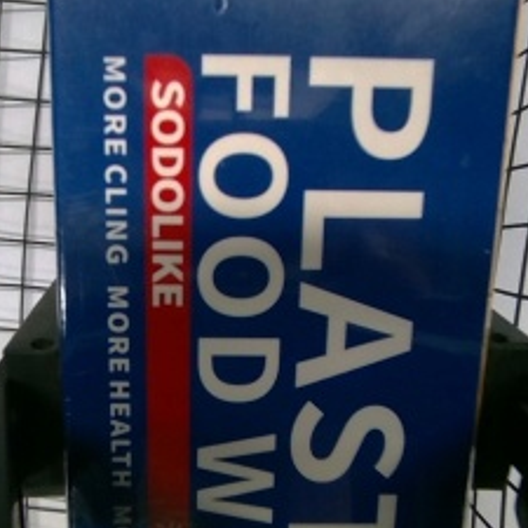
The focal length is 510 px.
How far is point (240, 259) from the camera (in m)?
0.051
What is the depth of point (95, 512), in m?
0.061
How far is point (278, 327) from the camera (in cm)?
5.3
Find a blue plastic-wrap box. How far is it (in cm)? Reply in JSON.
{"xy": [282, 245], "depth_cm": 5.1}
